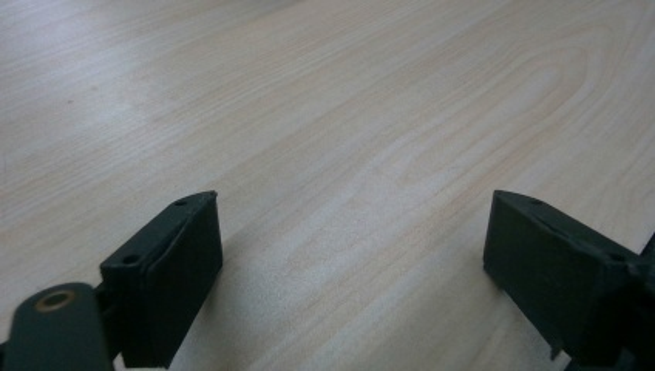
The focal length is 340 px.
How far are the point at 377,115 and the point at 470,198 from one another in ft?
0.165

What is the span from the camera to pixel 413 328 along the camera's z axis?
0.097 meters

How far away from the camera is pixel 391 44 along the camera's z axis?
168mm

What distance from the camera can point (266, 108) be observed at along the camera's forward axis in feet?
0.461

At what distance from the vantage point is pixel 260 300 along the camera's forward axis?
0.099m

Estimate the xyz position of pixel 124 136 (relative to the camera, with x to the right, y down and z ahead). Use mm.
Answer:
(-79, -19, 130)

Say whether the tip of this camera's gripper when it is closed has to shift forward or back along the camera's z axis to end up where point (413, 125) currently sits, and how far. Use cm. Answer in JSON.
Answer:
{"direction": "forward", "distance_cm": 2.5}

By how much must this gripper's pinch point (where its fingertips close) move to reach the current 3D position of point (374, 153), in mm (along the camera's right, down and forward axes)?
(9, -20, 17)

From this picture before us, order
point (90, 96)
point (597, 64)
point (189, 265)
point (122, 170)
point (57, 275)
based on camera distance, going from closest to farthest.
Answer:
point (189, 265)
point (57, 275)
point (122, 170)
point (90, 96)
point (597, 64)

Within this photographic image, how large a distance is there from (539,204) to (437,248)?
0.123 feet

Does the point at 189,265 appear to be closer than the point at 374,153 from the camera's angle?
Yes

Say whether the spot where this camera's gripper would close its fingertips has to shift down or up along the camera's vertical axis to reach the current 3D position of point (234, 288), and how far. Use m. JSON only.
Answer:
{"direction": "down", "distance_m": 0.023}

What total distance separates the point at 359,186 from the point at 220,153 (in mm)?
54

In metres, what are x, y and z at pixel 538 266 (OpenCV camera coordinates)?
(0.046, 0.018, 0.073)

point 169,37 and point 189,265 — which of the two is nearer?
point 189,265

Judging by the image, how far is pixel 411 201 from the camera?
0.392ft

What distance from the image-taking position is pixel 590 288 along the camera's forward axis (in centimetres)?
6.1

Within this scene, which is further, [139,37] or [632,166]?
[139,37]

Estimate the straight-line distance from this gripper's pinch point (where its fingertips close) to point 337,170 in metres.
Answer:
0.018

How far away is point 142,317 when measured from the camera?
0.196 feet

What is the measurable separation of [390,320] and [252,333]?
0.040 m

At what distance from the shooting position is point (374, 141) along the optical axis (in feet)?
0.438

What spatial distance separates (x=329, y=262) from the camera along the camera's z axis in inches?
4.20

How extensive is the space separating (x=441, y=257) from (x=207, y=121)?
10.2cm

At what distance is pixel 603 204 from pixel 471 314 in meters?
0.069

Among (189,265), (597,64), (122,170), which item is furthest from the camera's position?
(597,64)

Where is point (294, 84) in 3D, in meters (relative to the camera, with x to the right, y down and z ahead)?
(-0.015, -0.045, 0.149)
